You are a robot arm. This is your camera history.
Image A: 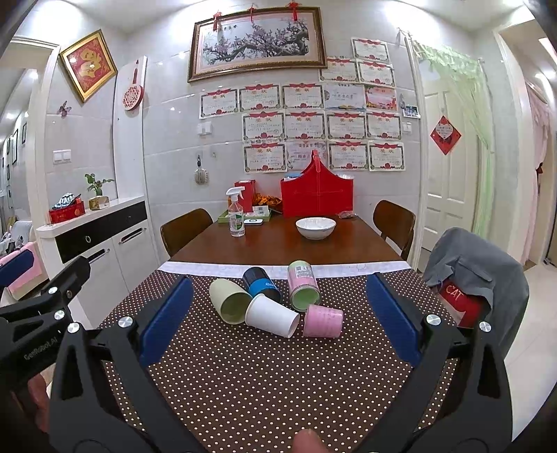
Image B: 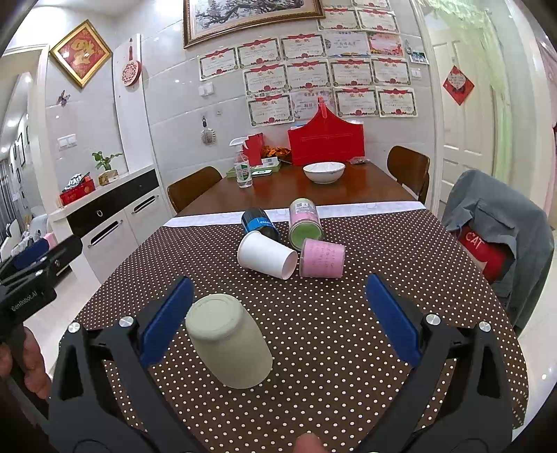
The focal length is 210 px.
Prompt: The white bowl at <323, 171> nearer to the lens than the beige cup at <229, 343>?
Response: No

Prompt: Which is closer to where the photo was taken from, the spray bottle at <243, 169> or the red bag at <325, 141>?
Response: spray bottle

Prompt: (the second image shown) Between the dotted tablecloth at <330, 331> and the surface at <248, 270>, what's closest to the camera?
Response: dotted tablecloth at <330, 331>

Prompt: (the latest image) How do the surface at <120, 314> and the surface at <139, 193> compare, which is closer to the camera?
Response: surface at <120, 314>

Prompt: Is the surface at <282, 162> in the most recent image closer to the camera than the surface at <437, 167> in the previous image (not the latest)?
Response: Yes

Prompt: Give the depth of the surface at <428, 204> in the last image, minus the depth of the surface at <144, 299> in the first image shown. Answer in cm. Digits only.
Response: 90

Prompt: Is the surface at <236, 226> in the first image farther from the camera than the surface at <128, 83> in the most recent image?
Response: No

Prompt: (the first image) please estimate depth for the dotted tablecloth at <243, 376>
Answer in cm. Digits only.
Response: 28

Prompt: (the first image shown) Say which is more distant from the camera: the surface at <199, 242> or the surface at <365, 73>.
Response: surface at <365, 73>

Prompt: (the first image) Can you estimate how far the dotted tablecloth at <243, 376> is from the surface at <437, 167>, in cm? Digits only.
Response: 255

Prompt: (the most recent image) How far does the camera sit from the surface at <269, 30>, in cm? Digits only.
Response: 101

